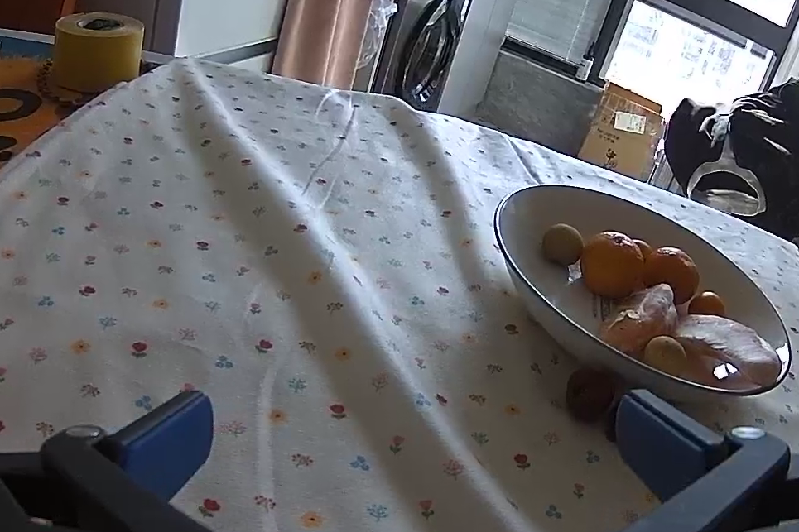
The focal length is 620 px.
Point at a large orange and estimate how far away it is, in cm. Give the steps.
Pixel: (610, 259)
Edge pixels: (612, 232), (612, 298)
Size in pixels = 298 - 232 = 66 px
True size: about 4.2 cm
Distance from the camera = focal length * true size / size in pixels = 620 * 4.2 / 66 = 39.5 cm
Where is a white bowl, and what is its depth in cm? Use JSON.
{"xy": [569, 207], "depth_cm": 42.8}
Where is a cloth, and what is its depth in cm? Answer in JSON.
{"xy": [283, 247], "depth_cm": 33.0}
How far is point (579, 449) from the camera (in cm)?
27.2
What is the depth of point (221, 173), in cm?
38.1
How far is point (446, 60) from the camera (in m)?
2.14
